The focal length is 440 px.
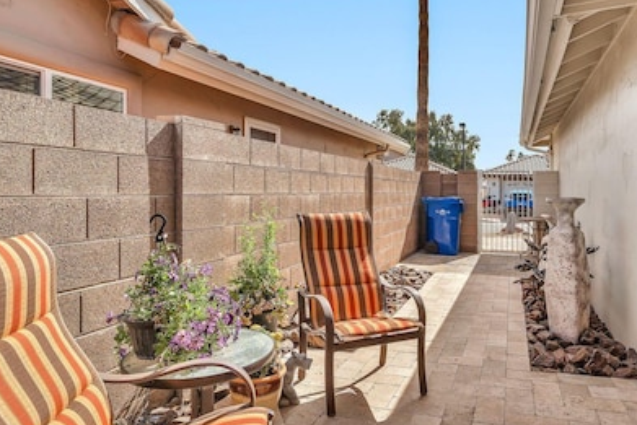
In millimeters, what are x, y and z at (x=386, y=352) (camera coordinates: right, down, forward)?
(655, 1285, 4074)

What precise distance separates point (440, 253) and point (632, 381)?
6.37 metres

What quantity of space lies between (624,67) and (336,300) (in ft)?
11.8

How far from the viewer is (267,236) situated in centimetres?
348

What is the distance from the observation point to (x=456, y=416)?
2.94 m

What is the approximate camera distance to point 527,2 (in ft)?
10.8

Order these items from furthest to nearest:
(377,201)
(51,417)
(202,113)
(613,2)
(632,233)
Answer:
(377,201) → (202,113) → (632,233) → (613,2) → (51,417)

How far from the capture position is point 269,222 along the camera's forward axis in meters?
3.54

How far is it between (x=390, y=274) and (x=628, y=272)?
12.5ft

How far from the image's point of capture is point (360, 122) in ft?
28.2

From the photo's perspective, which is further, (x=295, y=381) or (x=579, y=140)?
(x=579, y=140)

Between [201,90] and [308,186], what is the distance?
1.76 meters

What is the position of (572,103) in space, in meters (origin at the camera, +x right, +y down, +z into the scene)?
(4.84, -2.08, 7.68)

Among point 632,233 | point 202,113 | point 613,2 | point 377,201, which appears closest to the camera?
point 613,2

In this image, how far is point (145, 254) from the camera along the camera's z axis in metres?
2.87

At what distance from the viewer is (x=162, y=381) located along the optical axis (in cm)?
209

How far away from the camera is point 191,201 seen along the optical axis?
315cm

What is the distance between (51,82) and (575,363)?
4933 mm

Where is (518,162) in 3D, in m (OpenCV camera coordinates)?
(12.27, -3.09, 25.23)

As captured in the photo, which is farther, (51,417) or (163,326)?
(163,326)

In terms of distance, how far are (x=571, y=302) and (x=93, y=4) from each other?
523 cm

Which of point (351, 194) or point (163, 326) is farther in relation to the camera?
point (351, 194)

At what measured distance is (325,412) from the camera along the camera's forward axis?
3099mm
